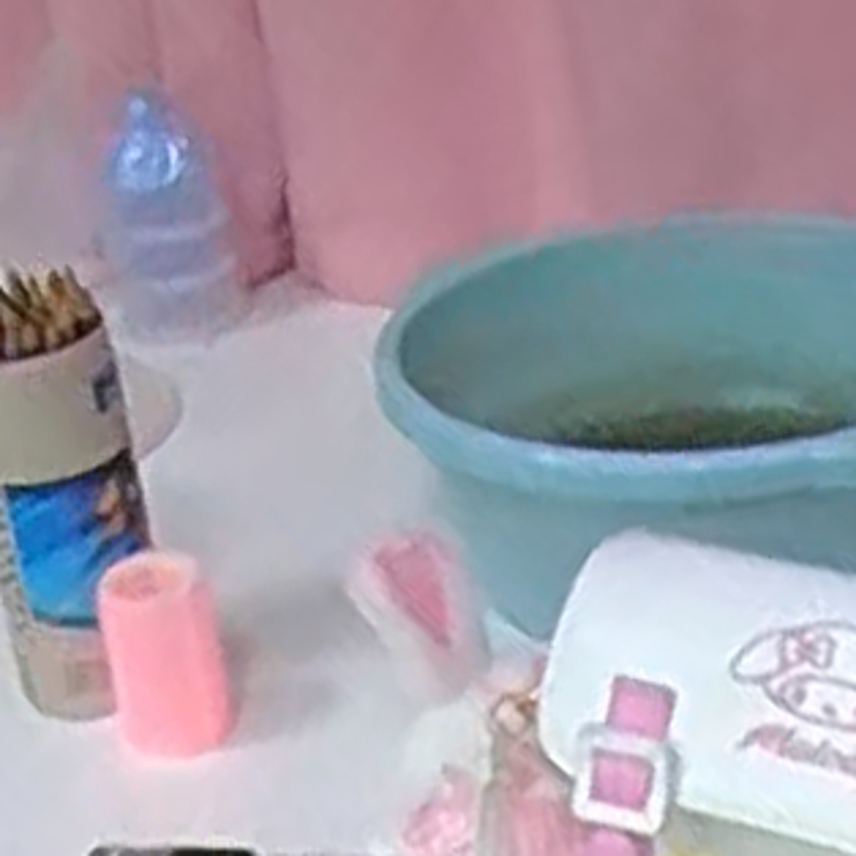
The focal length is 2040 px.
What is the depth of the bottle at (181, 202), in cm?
123.6
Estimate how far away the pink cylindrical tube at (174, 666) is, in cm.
82.4
